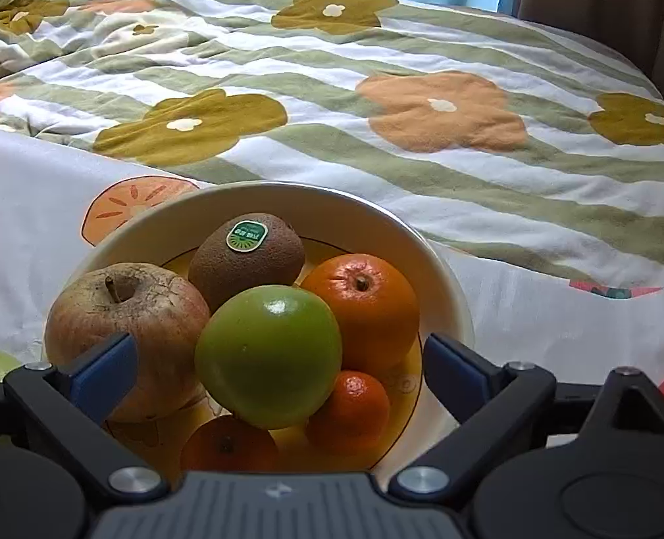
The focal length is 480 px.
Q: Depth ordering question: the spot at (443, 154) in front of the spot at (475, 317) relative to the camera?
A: nope
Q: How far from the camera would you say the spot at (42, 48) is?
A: 37.0 in
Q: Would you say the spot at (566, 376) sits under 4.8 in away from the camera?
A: nope
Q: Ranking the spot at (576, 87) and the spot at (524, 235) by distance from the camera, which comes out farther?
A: the spot at (576, 87)
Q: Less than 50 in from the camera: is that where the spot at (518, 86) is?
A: yep
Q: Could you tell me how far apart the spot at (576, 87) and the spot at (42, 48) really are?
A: 46.9 in
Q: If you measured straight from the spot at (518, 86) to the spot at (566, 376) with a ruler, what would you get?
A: 28.4 in
